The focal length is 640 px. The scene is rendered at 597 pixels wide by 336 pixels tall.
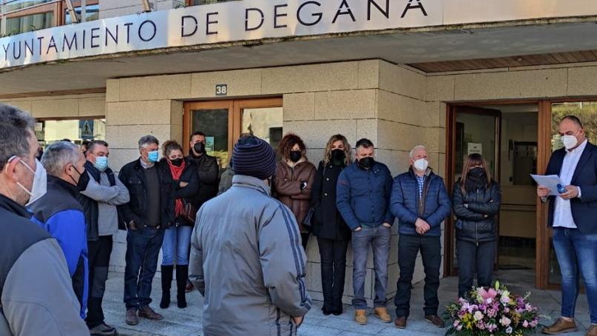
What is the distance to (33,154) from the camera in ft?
6.47

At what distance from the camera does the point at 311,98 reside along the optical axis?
7965mm

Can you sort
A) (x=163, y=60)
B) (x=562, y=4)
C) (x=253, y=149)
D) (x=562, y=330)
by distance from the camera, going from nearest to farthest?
(x=253, y=149) < (x=562, y=4) < (x=562, y=330) < (x=163, y=60)

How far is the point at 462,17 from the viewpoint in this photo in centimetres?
561

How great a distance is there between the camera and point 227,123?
8.90 m

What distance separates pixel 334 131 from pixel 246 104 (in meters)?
1.52

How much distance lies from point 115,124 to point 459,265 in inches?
216

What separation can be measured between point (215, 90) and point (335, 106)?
1866 mm

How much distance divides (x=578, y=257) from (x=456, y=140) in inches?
130

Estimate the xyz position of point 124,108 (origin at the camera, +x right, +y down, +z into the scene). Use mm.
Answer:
(-2605, -892, 9436)

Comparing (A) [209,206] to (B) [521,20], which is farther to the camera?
(B) [521,20]

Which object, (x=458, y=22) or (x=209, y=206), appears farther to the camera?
(x=458, y=22)

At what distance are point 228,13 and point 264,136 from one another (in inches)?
98.4

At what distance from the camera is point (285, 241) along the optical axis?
10.0 feet

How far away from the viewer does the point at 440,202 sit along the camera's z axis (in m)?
6.78

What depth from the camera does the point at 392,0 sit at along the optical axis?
19.1 ft

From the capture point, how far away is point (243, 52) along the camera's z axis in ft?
23.8

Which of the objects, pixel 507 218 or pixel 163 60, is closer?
pixel 163 60

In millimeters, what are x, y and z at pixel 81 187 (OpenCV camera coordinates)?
(-1971, 178, 5696)

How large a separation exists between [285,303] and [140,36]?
4761mm

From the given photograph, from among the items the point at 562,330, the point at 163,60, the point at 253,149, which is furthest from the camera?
the point at 163,60

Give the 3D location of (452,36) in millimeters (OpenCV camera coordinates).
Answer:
(1477, -1264, 6186)

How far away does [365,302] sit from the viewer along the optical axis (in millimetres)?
7017
